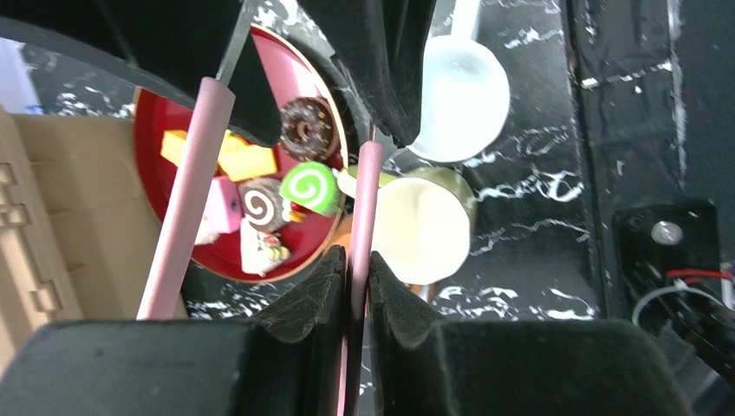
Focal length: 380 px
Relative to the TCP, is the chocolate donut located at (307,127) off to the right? no
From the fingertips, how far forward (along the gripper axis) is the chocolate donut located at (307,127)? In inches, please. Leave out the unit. 9
